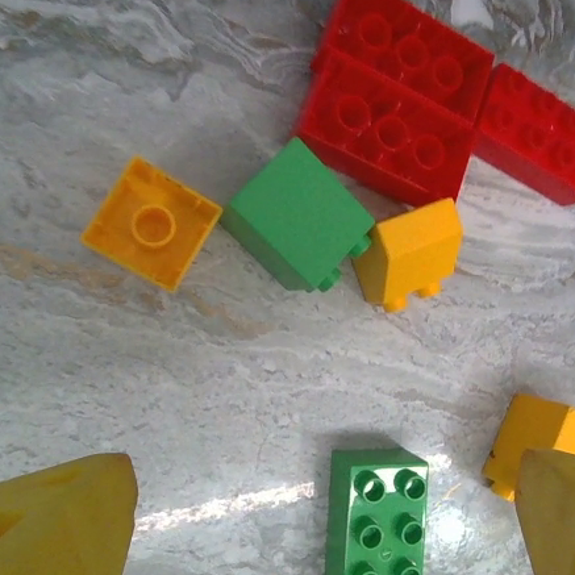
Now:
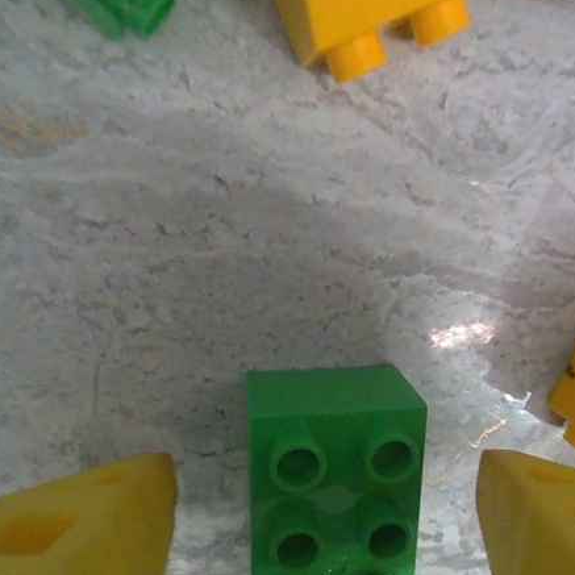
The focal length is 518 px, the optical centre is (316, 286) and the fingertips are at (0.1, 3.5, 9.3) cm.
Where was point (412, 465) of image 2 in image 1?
[425, 492]
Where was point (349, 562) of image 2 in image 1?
[392, 551]
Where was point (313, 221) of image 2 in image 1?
[369, 373]
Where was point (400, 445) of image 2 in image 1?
[419, 481]
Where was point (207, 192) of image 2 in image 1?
[322, 358]
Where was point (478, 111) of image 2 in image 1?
[442, 322]
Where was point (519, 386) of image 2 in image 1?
[466, 463]
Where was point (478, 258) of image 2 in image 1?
[444, 393]
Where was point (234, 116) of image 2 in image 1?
[336, 323]
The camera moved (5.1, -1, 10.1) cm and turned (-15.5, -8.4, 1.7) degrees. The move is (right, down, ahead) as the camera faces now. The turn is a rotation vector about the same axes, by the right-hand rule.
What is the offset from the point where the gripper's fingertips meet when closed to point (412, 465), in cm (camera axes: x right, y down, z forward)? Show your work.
In image 1: (425, 492)
Lens distortion: small
Corrected for the turn = (425, 492) rotated by (15.5, 8.4, -1.7) degrees = (502, 343)
Shift in y = 343 - 465 = -122 px
Pixels from centre = 343 - 286 = 57 px
Depth = (focal length · move down - pixels from centre · move ahead) / shift = (518 · (-1) - 57 · 10.1) / (-122) = (-518 - 575.7) / (-122) = -1093.7 / (-122) = 9.0 cm
Right of the camera = (x - centre x) · depth / focal length = (412 - 316) · 9.0 / 518 = 1.7 cm
Down from the camera = (y - centre y) · depth / focal length = (465 - 286) · 9.0 / 518 = 3.1 cm
Offset = (right, down, depth) - fingertips = (1.7, 3.1, 9.0) - (0.1, 3.5, 9.3) = (1.6, -0.4, -0.3) cm
Between the fingers? yes
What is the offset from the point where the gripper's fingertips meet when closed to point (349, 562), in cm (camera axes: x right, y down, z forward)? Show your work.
In image 1: (392, 551)
Lens distortion: small
Corrected for the turn = (392, 551) rotated by (15.5, 8.4, -1.7) degrees = (467, 394)
Shift in y = 394 - 562 = -168 px
Pixels from centre = 394 - 286 = 108 px
Depth = (focal length · move down - pixels from centre · move ahead) / shift = (518 · (-1) - 108 · 10.1) / (-168) = (-518 - 1090.8) / (-168) = -1608.8 / (-168) = 9.6 cm
Right of the camera = (x - centre x) · depth / focal length = (349 - 316) · 9.6 / 518 = 0.6 cm
Down from the camera = (y - centre y) · depth / focal length = (562 - 286) · 9.6 / 518 = 5.1 cm
Offset = (right, down, depth) - fingertips = (0.6, 5.1, 9.6) - (0.1, 3.5, 9.3) = (0.5, 1.6, 0.3) cm
Between the fingers? maybe
